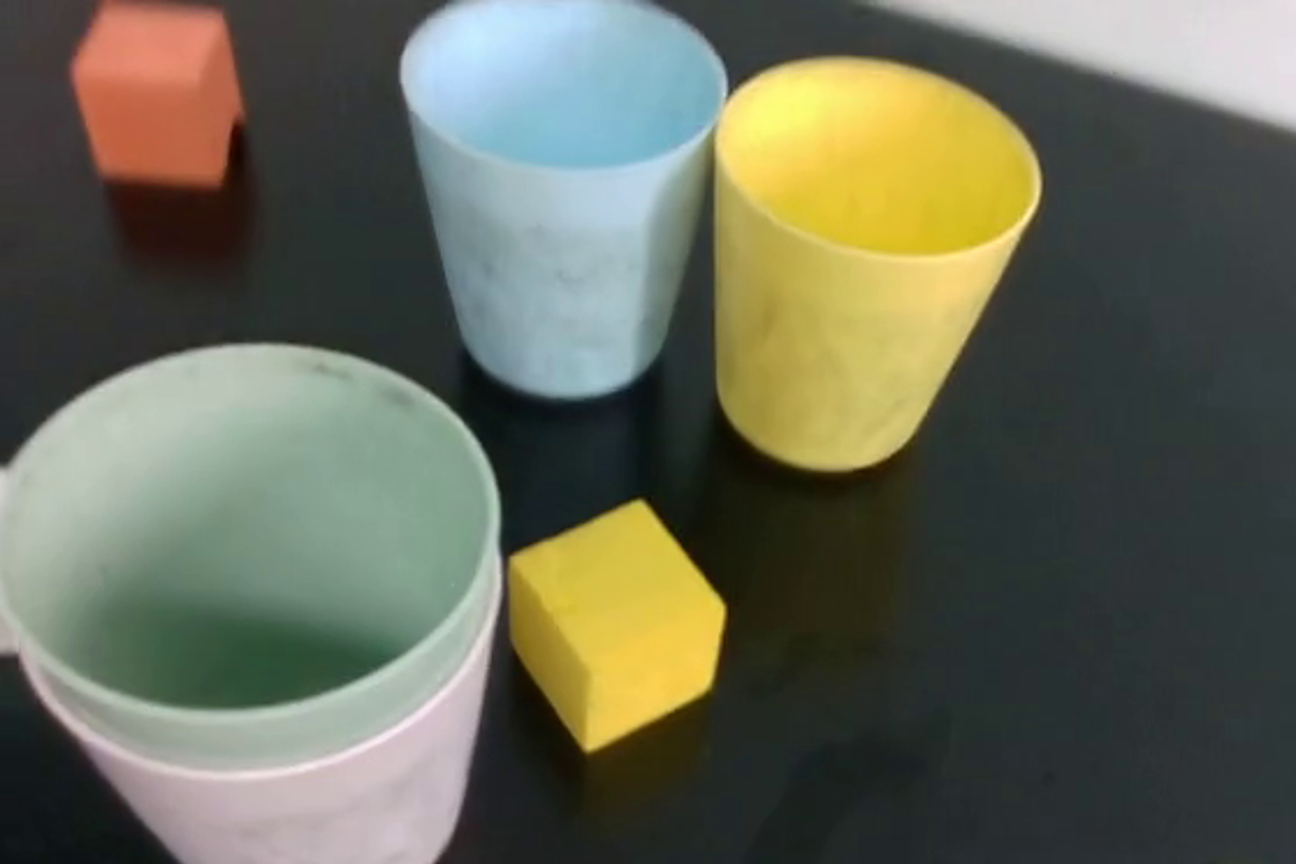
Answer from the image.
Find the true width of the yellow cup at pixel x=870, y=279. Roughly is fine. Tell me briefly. Around 71 mm, I'd say.
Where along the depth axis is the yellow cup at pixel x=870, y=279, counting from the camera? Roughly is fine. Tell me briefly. 319 mm from the camera.
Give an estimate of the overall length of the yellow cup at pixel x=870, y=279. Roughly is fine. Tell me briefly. 105 mm.
